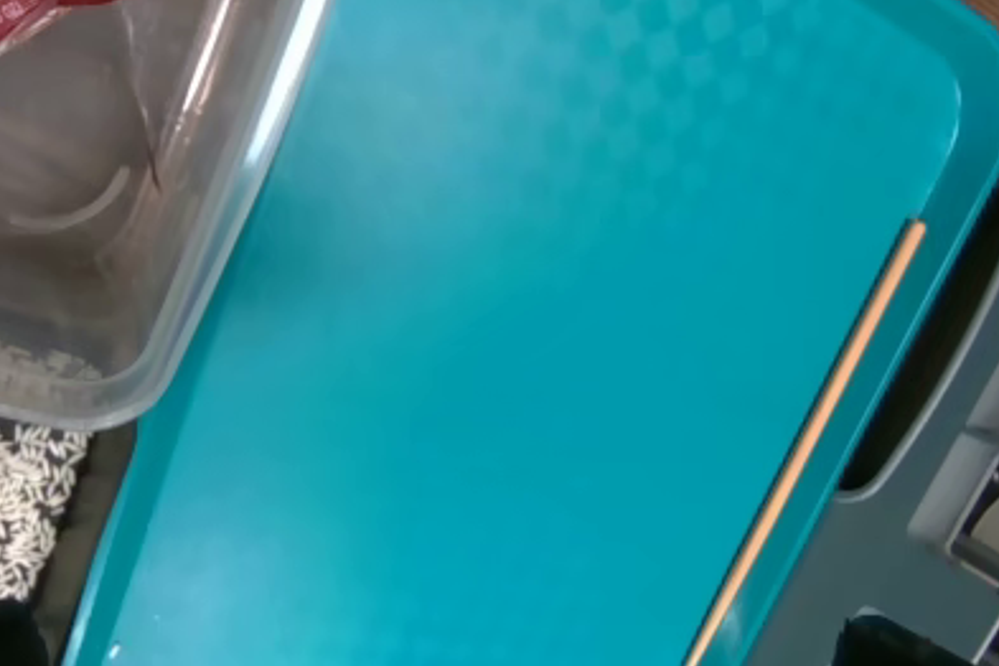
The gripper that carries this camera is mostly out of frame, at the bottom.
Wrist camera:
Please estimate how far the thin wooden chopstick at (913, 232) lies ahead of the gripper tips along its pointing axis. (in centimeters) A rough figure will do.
28 centimeters ahead.
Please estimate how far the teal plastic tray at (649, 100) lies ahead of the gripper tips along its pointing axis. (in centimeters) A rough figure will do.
25 centimeters ahead.
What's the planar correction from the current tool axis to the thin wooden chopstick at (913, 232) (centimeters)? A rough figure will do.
You'd move 21 centimeters to the right and 4 centimeters down.
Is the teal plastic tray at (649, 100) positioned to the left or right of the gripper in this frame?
I'd say right.
